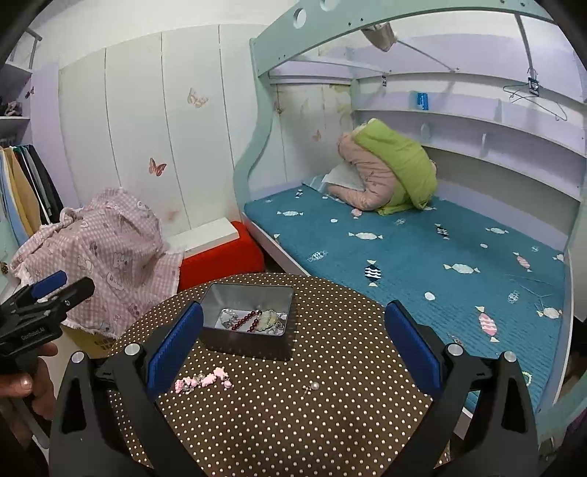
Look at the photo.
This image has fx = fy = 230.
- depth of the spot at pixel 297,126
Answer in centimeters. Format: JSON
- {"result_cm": 158.3}
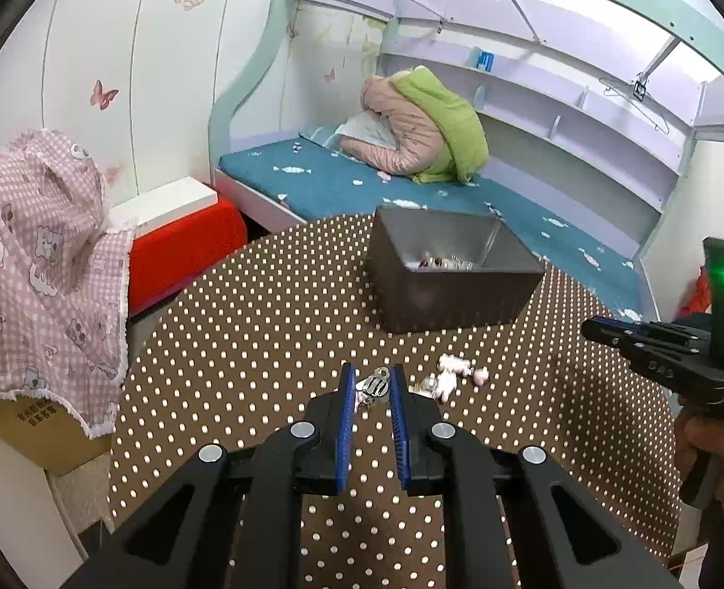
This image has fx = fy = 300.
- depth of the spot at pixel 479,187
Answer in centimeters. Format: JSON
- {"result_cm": 141.5}
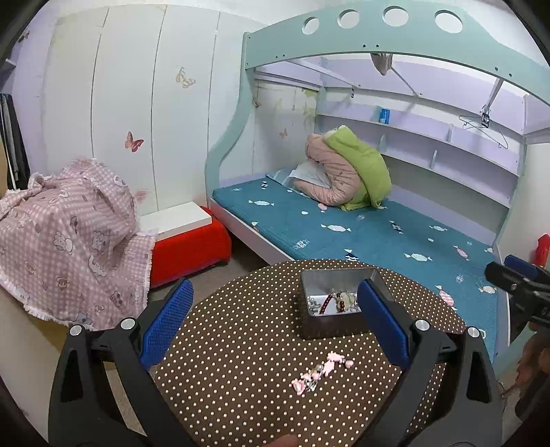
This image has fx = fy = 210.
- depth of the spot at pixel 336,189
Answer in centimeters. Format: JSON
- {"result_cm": 134.6}
